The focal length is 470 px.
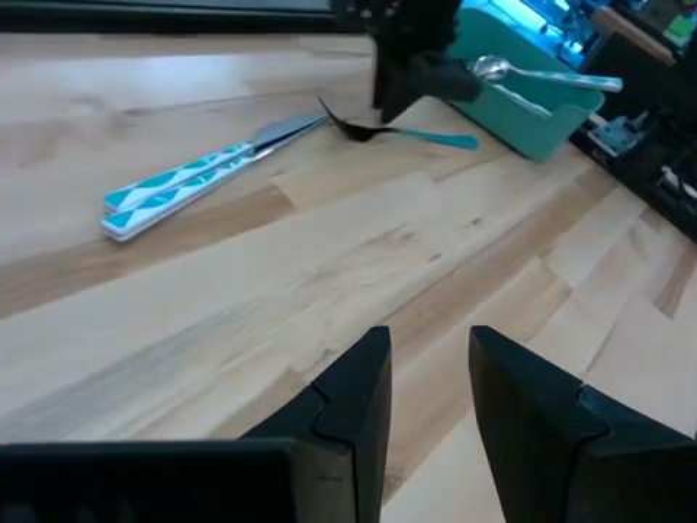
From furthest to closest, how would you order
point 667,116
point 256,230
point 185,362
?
point 667,116 > point 256,230 > point 185,362

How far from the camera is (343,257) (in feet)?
1.07

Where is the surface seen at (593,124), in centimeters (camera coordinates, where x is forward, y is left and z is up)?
(66.3, -36.0, 20.2)

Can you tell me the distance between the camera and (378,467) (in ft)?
0.26

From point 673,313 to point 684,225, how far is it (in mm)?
207

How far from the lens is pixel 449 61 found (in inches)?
14.14

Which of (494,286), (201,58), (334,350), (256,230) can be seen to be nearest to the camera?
(334,350)

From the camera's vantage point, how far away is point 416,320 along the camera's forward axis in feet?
1.02

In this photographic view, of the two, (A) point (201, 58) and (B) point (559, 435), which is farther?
(A) point (201, 58)

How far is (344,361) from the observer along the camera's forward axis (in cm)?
8.5

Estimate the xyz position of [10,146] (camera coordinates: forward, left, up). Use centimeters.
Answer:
(28.9, 19.5, 6.7)

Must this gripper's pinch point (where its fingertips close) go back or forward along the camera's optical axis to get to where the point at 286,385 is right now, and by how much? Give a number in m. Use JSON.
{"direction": "forward", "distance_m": 0.141}

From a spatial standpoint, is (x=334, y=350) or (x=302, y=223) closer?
(x=334, y=350)

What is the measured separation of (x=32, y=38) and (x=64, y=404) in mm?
291

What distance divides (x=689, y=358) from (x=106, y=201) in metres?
0.47

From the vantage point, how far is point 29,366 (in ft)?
0.70

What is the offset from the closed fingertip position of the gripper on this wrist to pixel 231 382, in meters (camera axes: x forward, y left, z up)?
(0.132, 0.077, -0.040)

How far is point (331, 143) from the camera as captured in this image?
1.357 feet

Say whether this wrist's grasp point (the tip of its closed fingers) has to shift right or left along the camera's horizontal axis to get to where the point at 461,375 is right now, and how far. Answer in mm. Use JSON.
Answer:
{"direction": "right", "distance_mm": 52}

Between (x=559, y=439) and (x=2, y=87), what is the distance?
1.250 ft

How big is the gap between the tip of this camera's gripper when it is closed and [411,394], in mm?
174

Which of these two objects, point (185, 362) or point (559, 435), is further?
point (185, 362)

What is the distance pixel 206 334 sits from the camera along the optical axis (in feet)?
0.83

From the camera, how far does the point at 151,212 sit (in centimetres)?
28.0

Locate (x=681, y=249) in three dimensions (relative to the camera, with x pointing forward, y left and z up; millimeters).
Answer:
(539, -407, 15)

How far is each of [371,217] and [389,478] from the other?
19.5cm

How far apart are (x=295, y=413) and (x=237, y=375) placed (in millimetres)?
187
